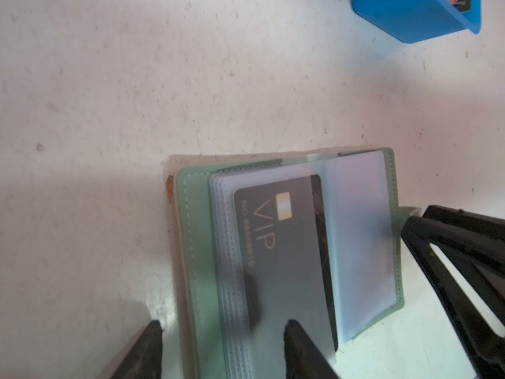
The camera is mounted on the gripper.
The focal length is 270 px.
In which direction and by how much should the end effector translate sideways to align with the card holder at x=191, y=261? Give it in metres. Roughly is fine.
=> The sideways correction needed to align the end effector with the card holder at x=191, y=261 is 0.01 m to the left.
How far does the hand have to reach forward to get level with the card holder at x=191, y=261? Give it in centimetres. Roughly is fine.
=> The along-axis distance from the fingertips to the card holder at x=191, y=261 works out to 2 cm.
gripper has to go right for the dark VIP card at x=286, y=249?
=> Yes
